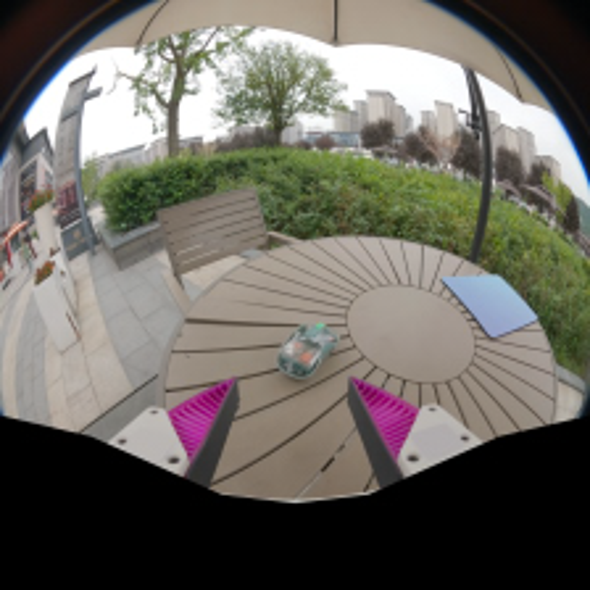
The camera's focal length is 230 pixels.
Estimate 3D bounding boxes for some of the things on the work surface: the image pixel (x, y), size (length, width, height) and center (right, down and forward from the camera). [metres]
clear plastic container: [306, 348]; [0.083, 0.051, 0.026]; [0.017, 0.075, 0.300] m

